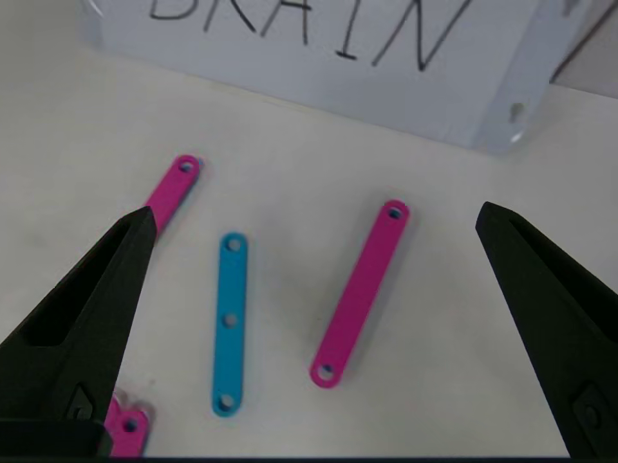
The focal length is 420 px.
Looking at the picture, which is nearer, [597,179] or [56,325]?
[56,325]

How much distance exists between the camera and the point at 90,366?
0.266ft

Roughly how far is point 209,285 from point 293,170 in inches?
4.11

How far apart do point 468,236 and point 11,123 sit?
0.364m

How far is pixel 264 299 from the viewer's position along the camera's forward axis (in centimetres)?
28.2

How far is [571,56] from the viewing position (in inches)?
12.32

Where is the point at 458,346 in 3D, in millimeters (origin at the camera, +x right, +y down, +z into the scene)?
(96, 74, 276)

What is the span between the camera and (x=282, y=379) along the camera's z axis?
267 mm

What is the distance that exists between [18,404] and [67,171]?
0.294 metres

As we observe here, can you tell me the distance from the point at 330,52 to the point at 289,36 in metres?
0.032

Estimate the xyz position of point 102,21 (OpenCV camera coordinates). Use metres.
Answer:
(-0.170, -0.172, 0.334)

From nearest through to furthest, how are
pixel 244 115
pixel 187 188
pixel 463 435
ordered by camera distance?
pixel 463 435 → pixel 187 188 → pixel 244 115

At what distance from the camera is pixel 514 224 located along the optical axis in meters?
0.113

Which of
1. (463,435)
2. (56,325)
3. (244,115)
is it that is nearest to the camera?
(56,325)

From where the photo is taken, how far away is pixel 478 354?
275mm

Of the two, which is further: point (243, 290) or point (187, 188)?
point (187, 188)

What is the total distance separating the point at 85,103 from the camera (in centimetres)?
33.1

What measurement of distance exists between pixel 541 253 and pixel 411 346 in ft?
0.609

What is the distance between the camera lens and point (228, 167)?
313 mm

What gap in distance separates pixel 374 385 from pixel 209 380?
0.345ft

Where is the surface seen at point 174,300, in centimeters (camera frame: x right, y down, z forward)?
(-9.2, 4.7, 28.0)

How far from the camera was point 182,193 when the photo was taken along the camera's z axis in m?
0.294

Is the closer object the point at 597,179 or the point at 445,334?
the point at 445,334
